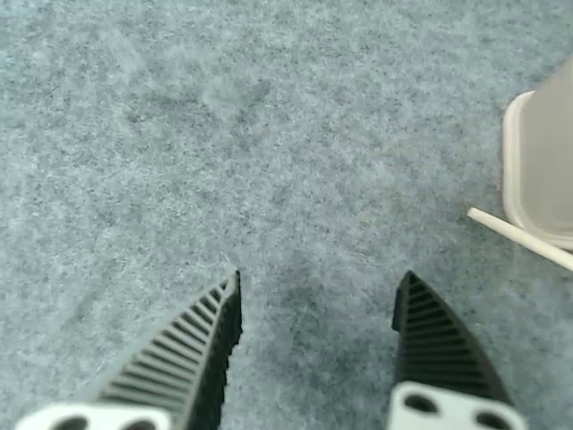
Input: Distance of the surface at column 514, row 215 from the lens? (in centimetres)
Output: Roughly 15.1 cm
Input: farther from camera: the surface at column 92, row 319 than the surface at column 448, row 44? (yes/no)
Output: No
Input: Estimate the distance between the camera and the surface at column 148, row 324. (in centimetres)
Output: Roughly 14.0 cm
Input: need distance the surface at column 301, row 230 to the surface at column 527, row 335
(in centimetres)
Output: Roughly 8.6 cm
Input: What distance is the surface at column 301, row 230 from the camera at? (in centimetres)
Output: Roughly 14.9 cm
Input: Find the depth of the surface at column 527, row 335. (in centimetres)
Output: Roughly 14.2 cm
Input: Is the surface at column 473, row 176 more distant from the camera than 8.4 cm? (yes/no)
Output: Yes
